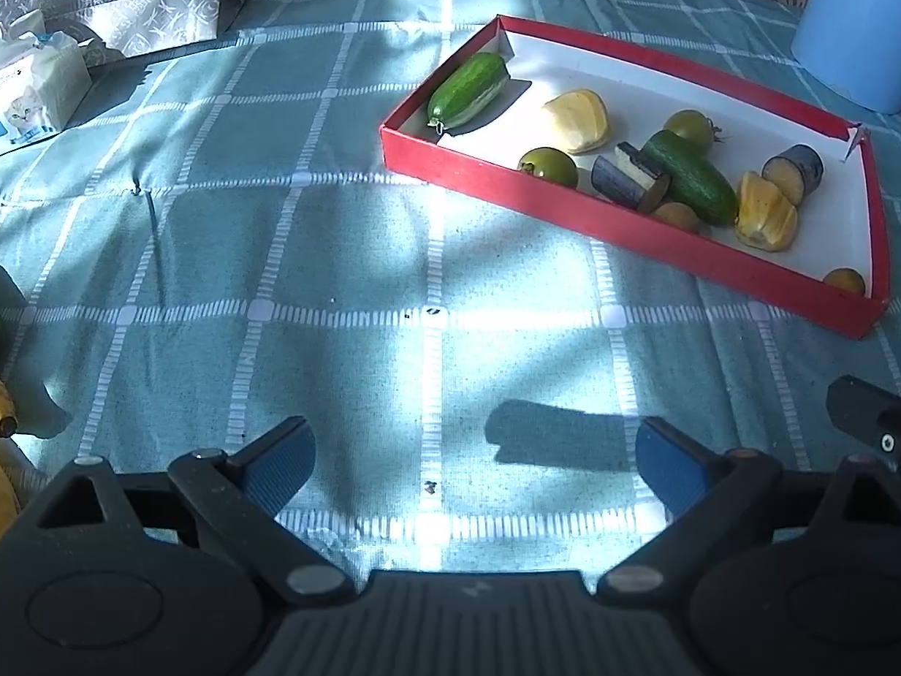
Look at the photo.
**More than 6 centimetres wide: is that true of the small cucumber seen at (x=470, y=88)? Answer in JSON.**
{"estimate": false}

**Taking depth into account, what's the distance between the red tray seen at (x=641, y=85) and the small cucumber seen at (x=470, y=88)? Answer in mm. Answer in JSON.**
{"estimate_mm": 150}

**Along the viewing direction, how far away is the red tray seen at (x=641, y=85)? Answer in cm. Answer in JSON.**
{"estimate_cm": 40.0}

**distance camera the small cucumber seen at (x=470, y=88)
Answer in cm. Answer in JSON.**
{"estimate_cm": 34.3}

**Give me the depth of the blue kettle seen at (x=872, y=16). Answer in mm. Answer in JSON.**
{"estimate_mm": 378}

